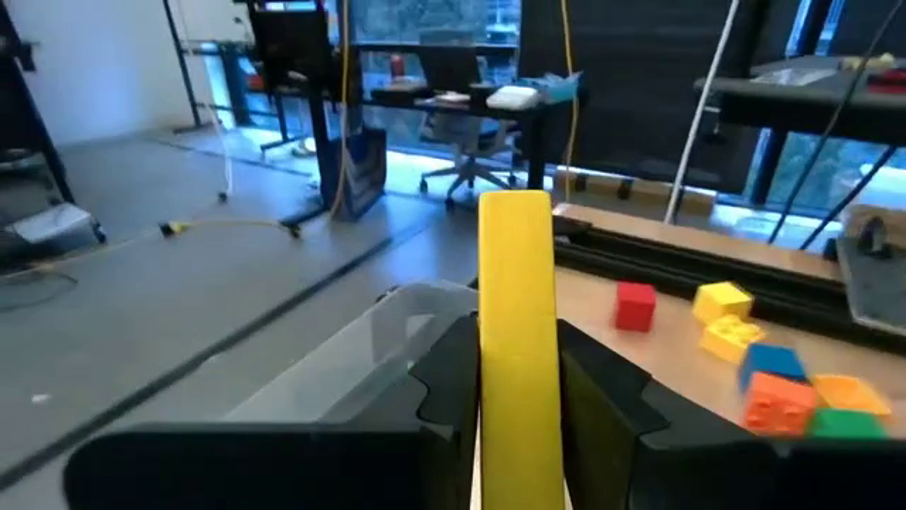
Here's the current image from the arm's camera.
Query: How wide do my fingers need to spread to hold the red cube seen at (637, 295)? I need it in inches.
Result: around 1.2 inches
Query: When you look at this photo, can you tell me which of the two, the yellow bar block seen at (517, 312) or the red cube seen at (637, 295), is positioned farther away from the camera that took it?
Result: the red cube
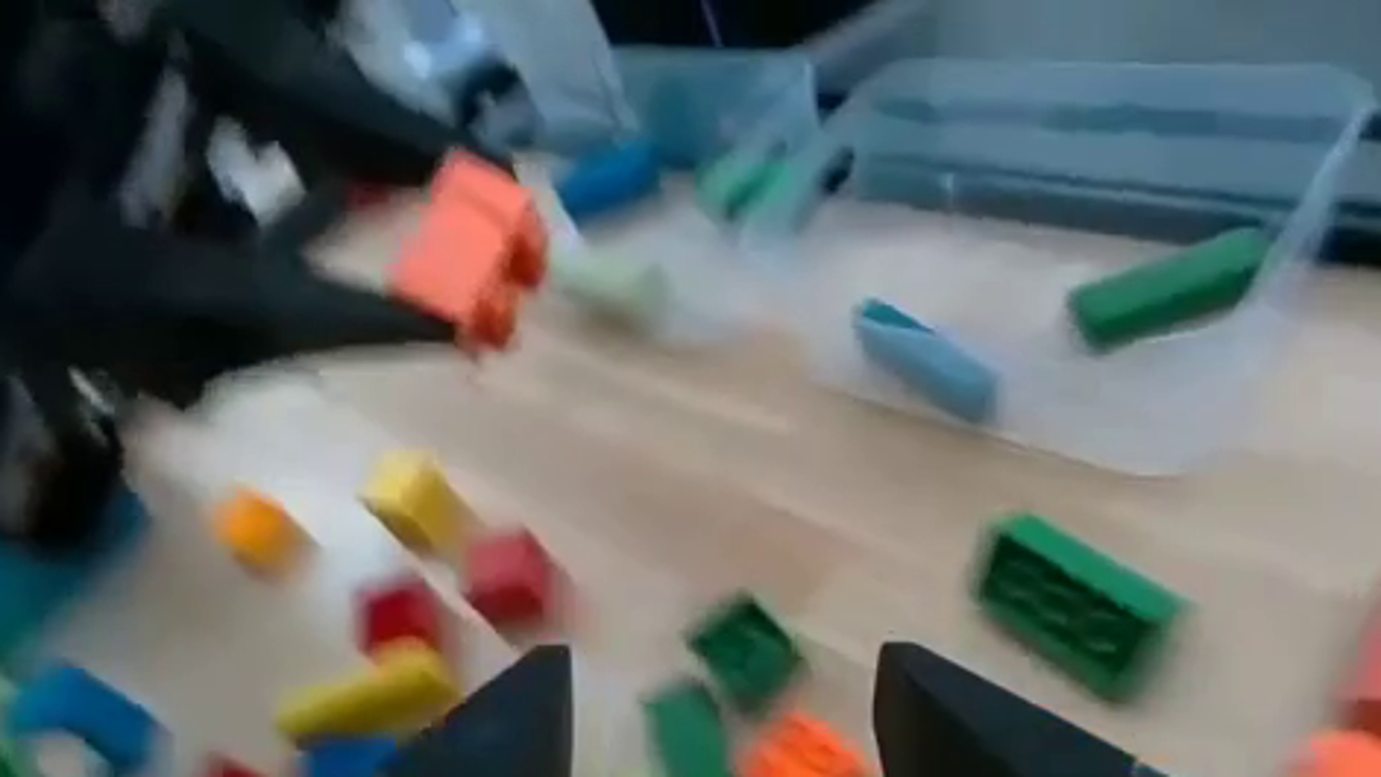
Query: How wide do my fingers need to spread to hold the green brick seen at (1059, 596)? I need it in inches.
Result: around 1.6 inches
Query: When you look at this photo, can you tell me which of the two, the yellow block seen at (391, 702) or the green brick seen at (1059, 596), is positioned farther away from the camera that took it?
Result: the yellow block
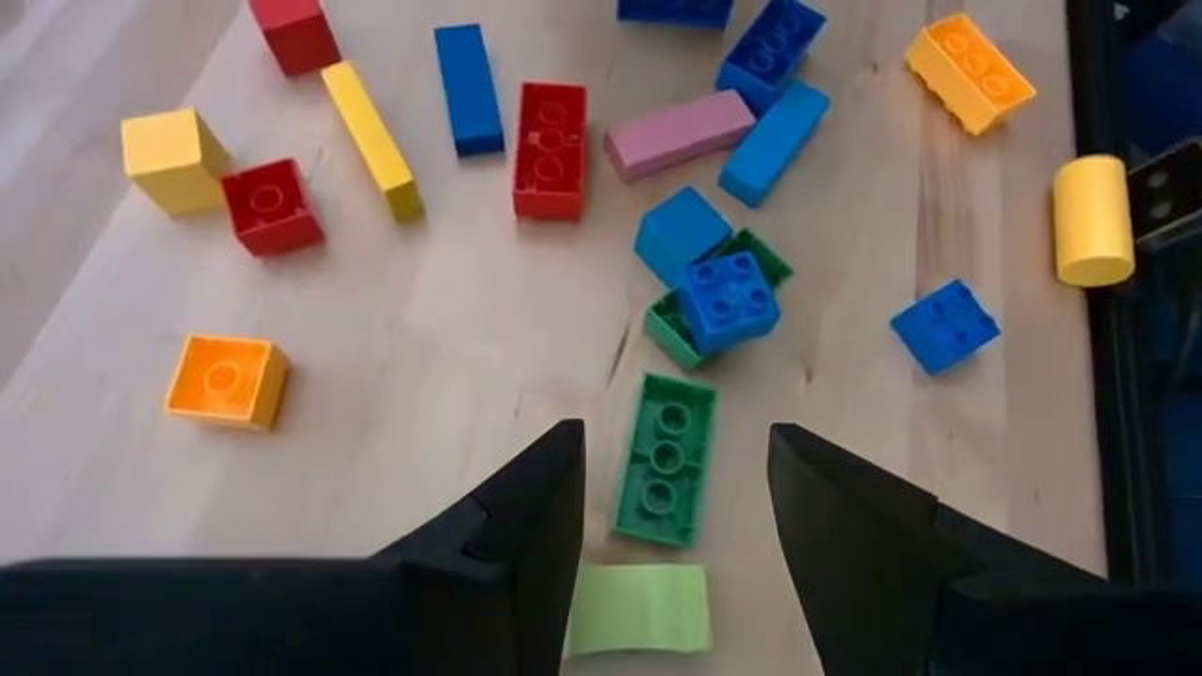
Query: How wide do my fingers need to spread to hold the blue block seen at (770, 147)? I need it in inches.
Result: around 1.0 inches
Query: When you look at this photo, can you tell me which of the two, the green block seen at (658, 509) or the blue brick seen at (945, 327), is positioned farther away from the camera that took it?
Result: the blue brick
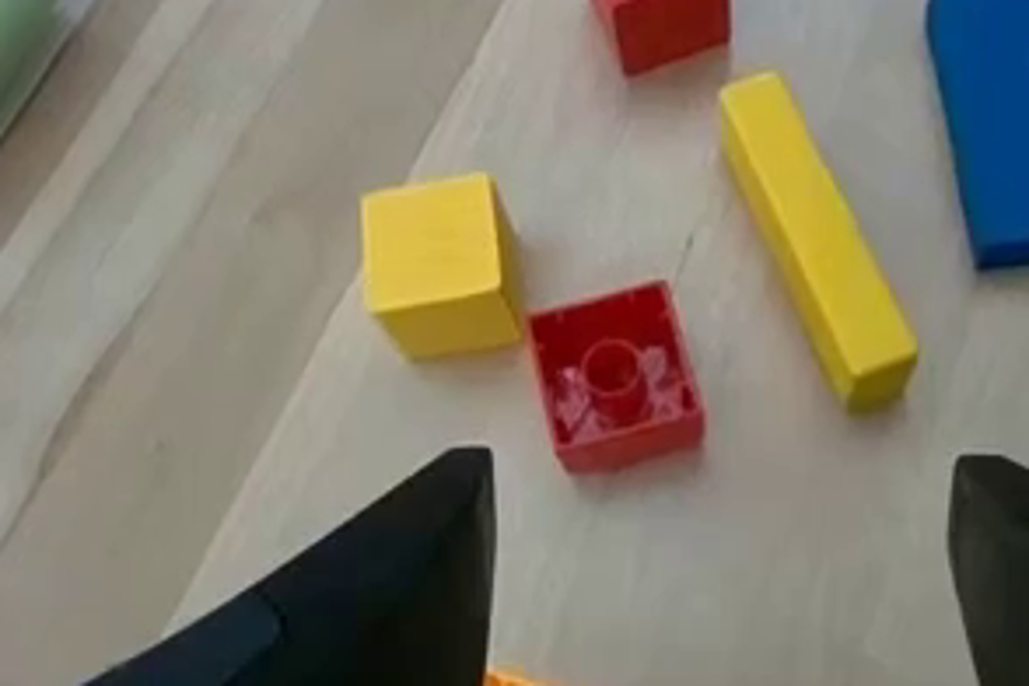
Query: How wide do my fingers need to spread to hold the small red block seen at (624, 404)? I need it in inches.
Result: around 1.2 inches
